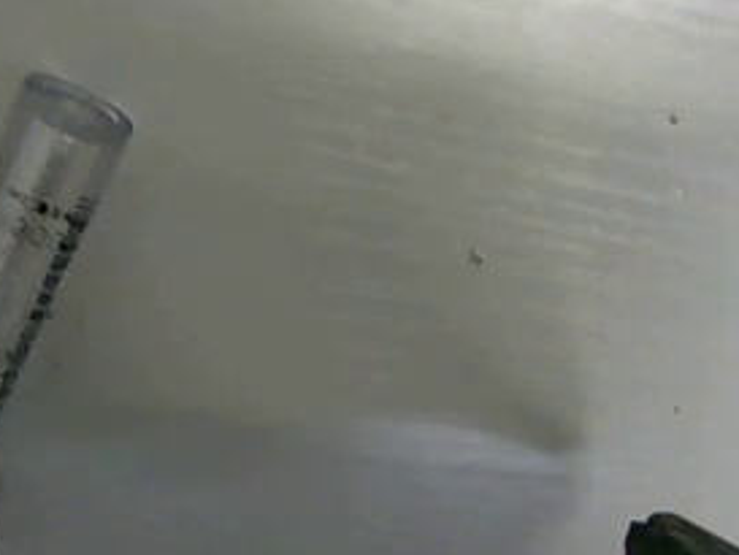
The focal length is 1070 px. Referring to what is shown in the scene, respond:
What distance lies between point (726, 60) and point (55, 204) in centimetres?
8.8

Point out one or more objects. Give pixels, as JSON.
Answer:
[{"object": "clear-capped dark pencil", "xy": [12, 312]}]

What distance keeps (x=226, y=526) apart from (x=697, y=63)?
93 mm

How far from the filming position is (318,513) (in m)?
0.160

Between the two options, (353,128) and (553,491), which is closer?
(353,128)

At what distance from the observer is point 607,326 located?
0.155 m

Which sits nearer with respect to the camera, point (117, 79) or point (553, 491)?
point (117, 79)

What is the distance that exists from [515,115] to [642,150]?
0.061ft

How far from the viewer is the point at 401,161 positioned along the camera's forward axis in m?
0.143

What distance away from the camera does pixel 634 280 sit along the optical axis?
15.3cm

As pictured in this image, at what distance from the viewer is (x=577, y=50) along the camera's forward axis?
14.1 centimetres

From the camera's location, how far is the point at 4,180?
131mm

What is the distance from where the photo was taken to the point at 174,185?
140mm

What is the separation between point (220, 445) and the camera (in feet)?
0.506

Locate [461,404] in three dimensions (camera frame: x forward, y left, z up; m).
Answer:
(0.157, -0.013, -0.019)

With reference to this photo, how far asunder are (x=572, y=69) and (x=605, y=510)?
0.226 ft

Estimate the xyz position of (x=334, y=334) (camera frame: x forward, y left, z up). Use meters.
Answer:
(0.150, 0.005, -0.008)
